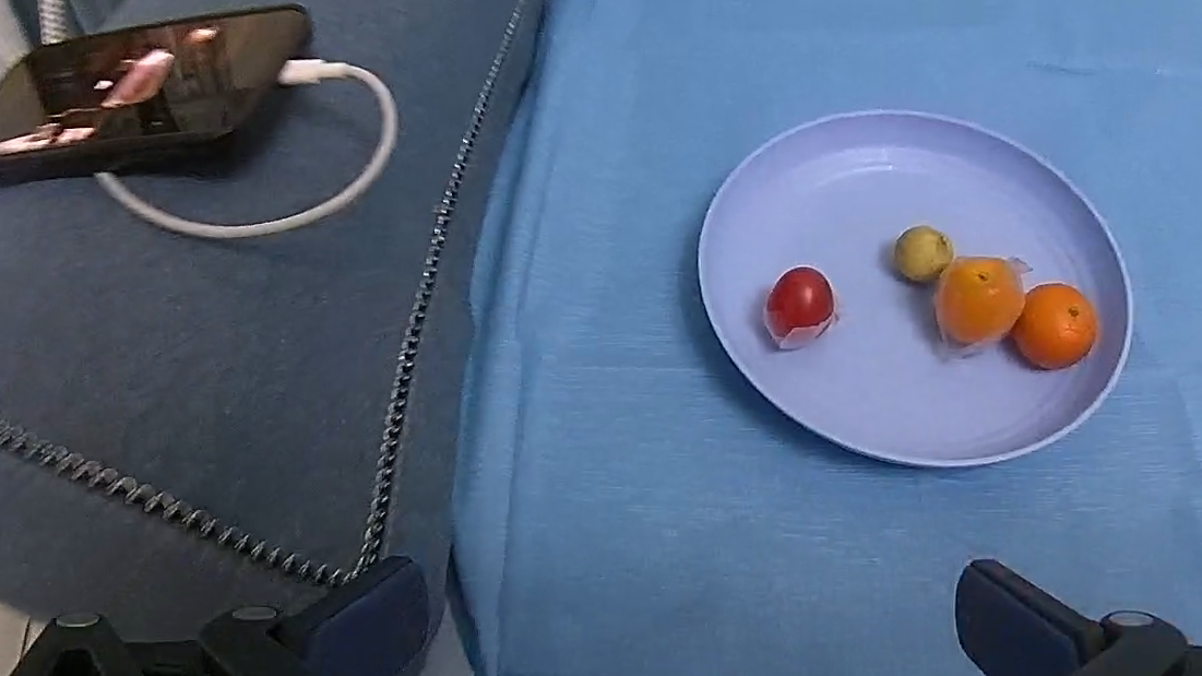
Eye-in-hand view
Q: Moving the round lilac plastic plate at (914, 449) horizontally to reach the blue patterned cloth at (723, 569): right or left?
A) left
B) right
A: A
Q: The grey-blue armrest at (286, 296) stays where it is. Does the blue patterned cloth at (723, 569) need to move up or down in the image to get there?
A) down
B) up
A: B
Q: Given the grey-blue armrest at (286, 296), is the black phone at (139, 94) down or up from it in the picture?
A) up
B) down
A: A
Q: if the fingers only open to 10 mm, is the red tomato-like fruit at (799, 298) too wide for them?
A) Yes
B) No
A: A
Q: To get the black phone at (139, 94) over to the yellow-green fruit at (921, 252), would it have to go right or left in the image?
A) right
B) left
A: A
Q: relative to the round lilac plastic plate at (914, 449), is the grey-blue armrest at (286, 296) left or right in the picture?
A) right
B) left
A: B
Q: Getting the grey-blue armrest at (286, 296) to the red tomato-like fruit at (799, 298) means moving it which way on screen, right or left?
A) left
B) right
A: B
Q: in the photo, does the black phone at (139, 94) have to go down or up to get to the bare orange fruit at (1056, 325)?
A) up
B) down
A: B
